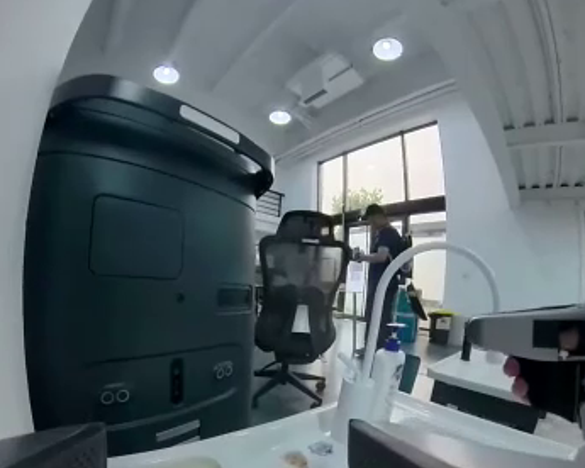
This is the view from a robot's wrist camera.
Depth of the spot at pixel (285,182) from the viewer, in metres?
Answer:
7.460 metres or so.
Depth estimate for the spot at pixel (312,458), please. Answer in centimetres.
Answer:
Somewhere near 29.6 centimetres.
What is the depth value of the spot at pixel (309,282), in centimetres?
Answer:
About 142.6 centimetres from the camera.
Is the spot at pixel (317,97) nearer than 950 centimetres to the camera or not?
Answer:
Yes.
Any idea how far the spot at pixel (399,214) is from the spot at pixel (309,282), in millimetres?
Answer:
Straight line: 4576 millimetres.
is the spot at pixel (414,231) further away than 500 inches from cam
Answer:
No.
